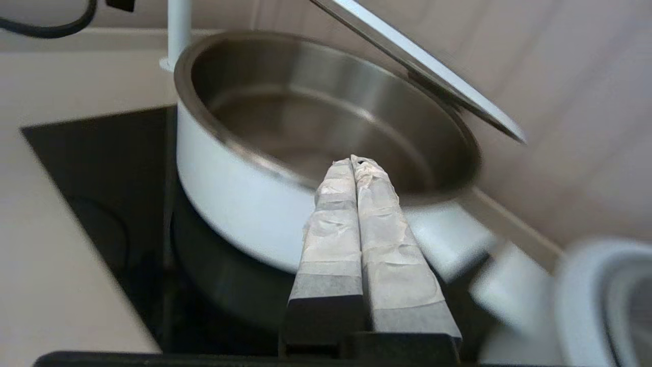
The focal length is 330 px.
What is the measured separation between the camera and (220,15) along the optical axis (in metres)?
0.65

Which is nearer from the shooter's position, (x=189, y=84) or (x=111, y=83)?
(x=189, y=84)

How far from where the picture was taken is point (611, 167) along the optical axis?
0.38m

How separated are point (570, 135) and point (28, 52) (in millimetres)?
703

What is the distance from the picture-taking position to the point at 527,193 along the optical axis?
44.7 centimetres

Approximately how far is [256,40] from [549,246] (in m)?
0.47

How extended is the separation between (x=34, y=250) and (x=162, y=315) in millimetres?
107

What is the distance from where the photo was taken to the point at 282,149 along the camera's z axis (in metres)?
0.41

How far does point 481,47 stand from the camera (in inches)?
17.39

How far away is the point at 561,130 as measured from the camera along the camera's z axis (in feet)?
1.32

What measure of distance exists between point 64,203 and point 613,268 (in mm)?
431

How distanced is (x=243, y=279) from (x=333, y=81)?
31.7cm

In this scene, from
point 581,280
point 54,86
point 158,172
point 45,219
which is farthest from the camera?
point 54,86

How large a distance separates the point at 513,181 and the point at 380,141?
0.643 feet

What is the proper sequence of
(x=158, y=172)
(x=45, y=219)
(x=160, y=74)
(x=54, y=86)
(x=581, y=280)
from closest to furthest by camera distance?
(x=581, y=280) → (x=45, y=219) → (x=158, y=172) → (x=54, y=86) → (x=160, y=74)

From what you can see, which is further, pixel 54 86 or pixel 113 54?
pixel 113 54

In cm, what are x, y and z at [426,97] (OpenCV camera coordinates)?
(12.7, -11.2, 41.9)

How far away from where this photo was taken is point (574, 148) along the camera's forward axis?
1.307 feet

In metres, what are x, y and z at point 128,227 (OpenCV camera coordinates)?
(-0.168, 0.036, 0.275)

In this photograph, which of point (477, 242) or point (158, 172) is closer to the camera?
point (477, 242)

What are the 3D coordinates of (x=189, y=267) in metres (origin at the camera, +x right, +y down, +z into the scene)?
(-0.113, 0.068, 0.267)

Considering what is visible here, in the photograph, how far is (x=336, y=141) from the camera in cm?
44.1

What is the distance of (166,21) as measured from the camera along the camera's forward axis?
0.57 meters
